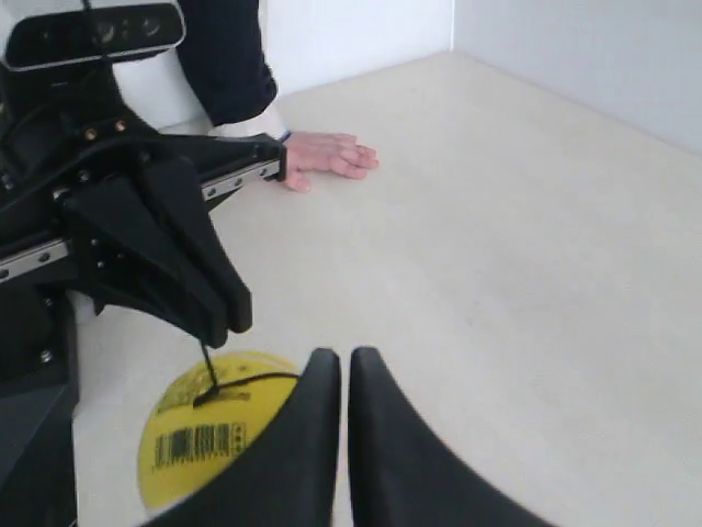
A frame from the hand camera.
[request] distance from camera to pixel 81,474? Reply in plain English.
[reply] It's roughly 36.5 cm from the lens.
[request] If you stretched a string from pixel 384,393 straight to pixel 507,383, how long would it be? Reply in plain English.
[reply] Close to 33.1 cm.
[request] how far away is pixel 507,383 from the camera in this shot
Reply in plain English.
[reply] 39.6 cm or so.
[request] Along the viewing direction, how far away is pixel 384,393? Reply in plain English.
[reply] It's about 9.4 cm away.
[request] What is the depth value of pixel 496,462? Reply in plain English.
[reply] 34.7 cm.
